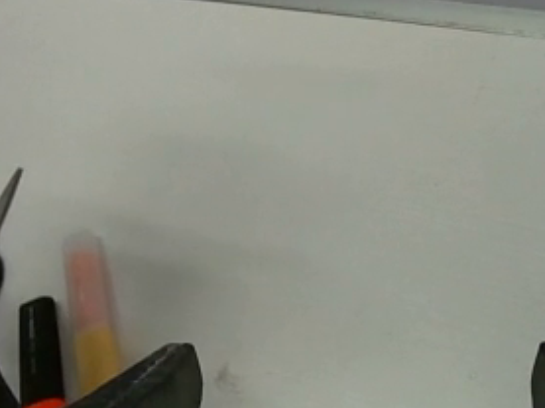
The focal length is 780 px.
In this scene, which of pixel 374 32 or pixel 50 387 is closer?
pixel 50 387

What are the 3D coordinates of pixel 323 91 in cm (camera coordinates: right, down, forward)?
(3.4, -7.3, 51.5)

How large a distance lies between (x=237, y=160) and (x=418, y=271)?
14.9 centimetres

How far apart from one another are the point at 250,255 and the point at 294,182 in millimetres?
54

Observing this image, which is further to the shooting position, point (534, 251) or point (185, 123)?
point (185, 123)

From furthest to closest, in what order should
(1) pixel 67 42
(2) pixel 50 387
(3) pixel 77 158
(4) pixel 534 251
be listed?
1. (1) pixel 67 42
2. (3) pixel 77 158
3. (2) pixel 50 387
4. (4) pixel 534 251

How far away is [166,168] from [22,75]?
0.17 metres

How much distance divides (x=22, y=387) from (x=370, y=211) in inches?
9.18

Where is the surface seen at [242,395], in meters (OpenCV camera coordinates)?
(-0.016, 0.107, 0.435)

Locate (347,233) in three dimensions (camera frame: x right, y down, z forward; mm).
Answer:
(45, 18, 458)

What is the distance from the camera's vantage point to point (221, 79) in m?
0.55

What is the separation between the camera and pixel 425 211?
44.5cm

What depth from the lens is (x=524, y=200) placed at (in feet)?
1.40

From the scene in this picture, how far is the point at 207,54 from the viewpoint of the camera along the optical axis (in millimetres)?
569

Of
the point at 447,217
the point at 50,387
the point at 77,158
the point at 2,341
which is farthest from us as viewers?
the point at 77,158

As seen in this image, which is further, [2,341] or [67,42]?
[67,42]

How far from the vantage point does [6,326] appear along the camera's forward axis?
0.52m

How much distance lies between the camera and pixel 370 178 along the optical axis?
1.542 feet

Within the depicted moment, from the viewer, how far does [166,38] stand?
0.59 metres

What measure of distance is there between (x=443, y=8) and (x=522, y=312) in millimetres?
224

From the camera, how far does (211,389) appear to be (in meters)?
0.44

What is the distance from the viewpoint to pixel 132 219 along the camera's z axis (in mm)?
523

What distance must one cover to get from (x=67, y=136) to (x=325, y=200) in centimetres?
21.3
